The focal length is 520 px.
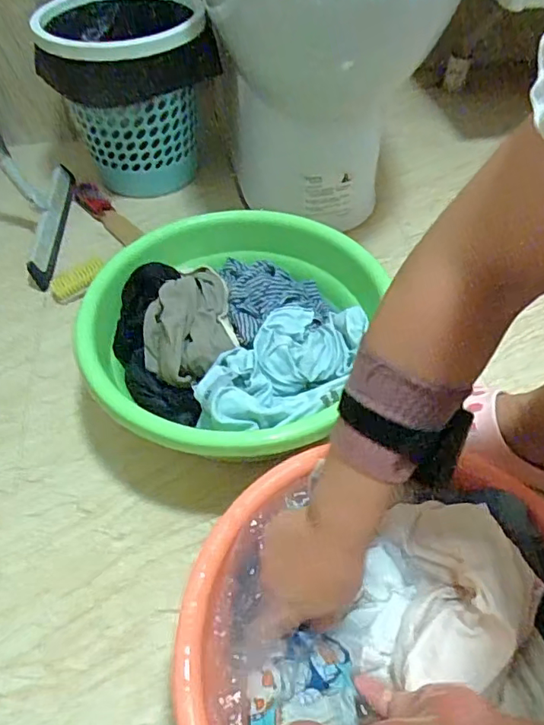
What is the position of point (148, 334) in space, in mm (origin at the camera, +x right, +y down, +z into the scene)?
(-147, -34, 620)

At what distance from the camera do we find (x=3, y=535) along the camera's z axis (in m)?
0.562

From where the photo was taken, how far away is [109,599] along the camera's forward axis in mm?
523

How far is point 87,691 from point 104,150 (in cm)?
75.9

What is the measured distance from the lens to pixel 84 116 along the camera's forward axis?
2.686 feet

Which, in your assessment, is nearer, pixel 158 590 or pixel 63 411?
pixel 158 590

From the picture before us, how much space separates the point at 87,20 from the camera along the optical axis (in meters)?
0.880

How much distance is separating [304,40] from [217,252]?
0.272 m

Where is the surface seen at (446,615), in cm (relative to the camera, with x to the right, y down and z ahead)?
(12.9, 18.7, 39.6)

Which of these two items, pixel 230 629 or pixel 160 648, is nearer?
pixel 230 629

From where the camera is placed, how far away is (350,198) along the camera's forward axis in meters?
0.846

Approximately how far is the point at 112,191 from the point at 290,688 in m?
0.834

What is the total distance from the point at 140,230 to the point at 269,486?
0.596 metres

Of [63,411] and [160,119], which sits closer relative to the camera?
[63,411]

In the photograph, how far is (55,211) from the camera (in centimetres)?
86.3

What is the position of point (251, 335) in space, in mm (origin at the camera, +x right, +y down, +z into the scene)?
(-24, -32, 599)

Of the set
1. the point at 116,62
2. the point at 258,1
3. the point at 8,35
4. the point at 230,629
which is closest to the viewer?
the point at 230,629

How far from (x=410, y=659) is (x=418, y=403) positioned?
0.628 feet

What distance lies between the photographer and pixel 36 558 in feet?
1.798

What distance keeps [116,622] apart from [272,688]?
0.621 feet

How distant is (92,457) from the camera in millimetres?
622

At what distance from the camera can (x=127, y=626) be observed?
0.508 m

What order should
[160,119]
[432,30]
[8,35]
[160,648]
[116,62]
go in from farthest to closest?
[8,35]
[160,119]
[116,62]
[432,30]
[160,648]
